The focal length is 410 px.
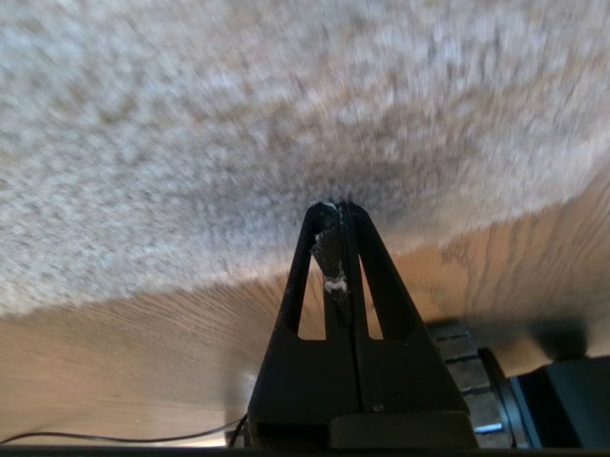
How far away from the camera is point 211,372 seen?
0.407m

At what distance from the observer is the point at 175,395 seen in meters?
0.479

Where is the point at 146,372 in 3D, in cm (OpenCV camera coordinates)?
(-14.5, 13.3, 37.4)

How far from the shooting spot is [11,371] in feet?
1.020

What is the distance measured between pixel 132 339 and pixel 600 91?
0.297 meters

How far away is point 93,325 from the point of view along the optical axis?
0.255 m

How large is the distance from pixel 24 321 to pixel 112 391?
0.220 meters

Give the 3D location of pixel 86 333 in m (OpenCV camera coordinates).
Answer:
(-0.143, 0.069, 0.266)

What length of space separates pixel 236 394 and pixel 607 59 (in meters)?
0.504

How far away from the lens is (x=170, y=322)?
0.271 metres

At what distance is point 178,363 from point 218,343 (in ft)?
0.201

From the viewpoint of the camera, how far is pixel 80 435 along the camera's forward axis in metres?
0.634

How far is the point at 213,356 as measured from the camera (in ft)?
1.175

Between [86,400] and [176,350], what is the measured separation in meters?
0.201

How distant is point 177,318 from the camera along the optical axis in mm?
266

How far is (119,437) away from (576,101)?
0.818m

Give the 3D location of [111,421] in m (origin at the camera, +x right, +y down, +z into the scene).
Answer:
(-0.275, 0.275, 0.576)

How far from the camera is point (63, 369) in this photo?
33.0cm
